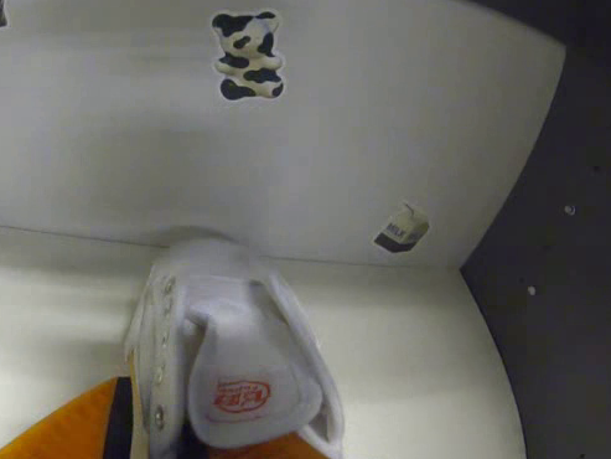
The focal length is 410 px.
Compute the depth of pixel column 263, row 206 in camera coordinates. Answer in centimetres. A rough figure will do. It's 23 cm away.
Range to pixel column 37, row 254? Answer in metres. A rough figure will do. 0.21 m from the camera.
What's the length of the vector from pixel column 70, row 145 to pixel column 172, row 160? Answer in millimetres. 59 mm
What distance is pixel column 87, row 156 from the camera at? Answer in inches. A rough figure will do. Roughly 7 in from the viewpoint.
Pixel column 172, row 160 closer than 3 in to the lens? no
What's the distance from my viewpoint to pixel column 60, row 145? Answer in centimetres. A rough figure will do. The depth is 18 cm.
